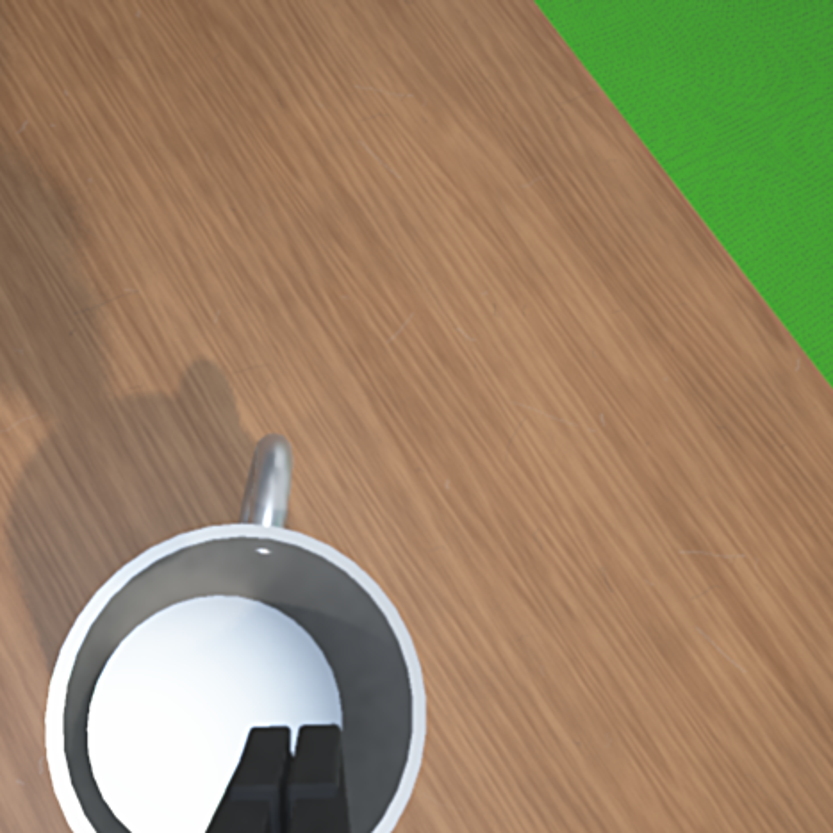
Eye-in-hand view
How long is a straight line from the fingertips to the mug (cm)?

16.5 cm.

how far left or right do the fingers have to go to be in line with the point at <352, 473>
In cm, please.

Around 0.7 cm right.

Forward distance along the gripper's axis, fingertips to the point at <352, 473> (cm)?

19.7 cm from the fingertips.

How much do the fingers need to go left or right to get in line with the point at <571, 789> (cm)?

I'd say 8.1 cm right.

